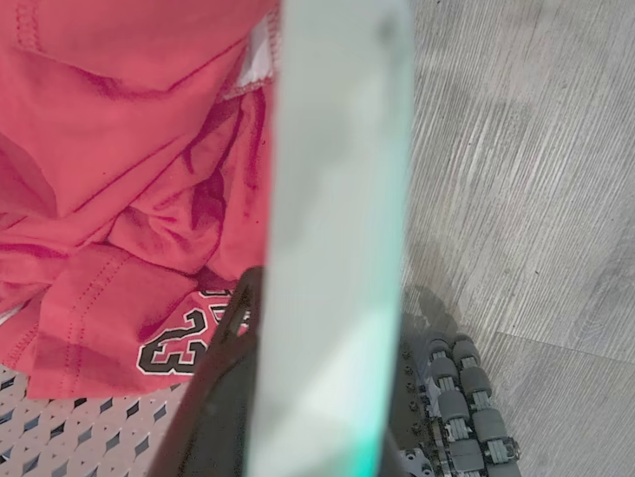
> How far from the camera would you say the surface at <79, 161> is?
About 137 mm
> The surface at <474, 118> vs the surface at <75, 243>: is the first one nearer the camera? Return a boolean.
False
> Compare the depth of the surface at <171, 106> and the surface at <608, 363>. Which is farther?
The surface at <608, 363>
